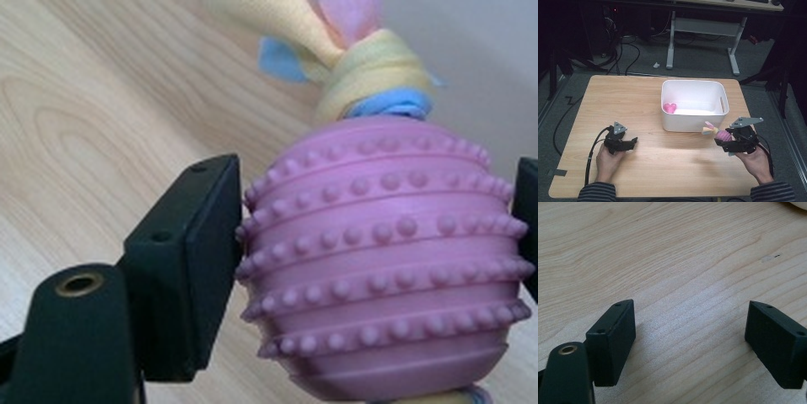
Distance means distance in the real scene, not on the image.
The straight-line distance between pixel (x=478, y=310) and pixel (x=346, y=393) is 1 inch.
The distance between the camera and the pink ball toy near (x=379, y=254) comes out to 3 inches.
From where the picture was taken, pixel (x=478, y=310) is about 3 inches away.
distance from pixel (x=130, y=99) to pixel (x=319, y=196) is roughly 9 inches
